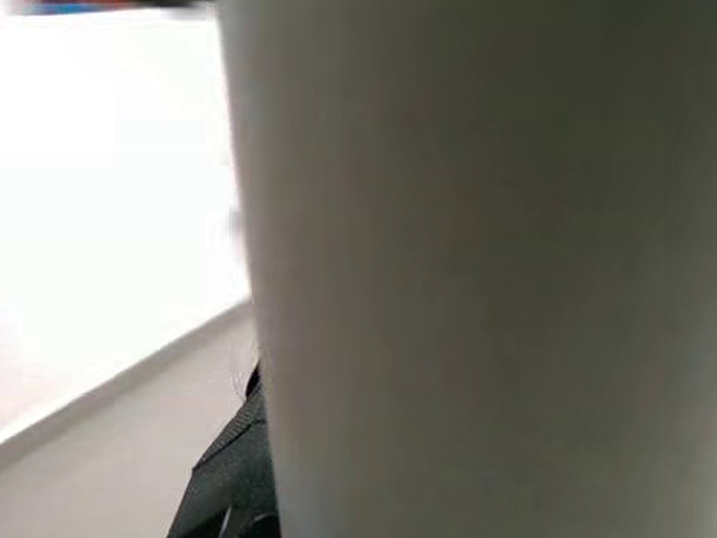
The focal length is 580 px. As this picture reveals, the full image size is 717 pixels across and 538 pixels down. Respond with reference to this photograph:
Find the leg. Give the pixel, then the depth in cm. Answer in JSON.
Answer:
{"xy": [534, 266], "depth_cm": 4.4}

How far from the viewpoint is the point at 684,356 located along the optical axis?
0.047m

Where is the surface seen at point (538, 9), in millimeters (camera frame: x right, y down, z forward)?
(12, -18, 38)

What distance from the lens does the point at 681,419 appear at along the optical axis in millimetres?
50

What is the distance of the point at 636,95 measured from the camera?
0.040m

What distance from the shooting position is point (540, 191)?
42 millimetres

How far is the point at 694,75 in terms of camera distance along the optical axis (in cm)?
3.9

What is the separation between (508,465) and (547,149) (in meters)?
0.029

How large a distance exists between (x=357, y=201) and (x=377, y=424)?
0.022 m

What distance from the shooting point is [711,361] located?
0.048 m

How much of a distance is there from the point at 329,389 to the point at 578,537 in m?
0.029

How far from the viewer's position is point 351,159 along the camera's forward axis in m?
0.045

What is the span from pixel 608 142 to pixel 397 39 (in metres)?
0.017

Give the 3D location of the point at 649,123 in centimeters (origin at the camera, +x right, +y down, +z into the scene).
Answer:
(2.1, -1.1, 4.0)

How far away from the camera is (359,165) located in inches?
1.75
